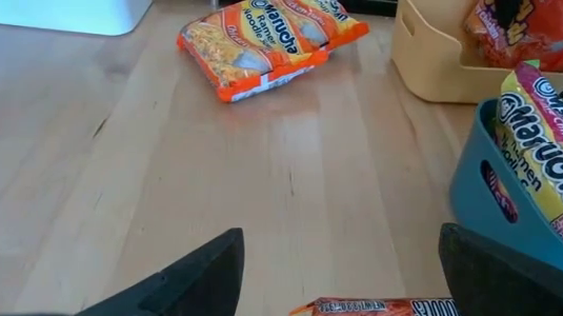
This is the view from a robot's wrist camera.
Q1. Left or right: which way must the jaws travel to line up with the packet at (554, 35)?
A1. Right, I think.

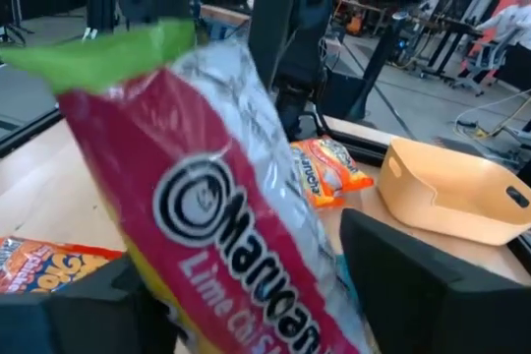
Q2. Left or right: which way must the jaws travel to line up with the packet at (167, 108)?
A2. Left, I think.

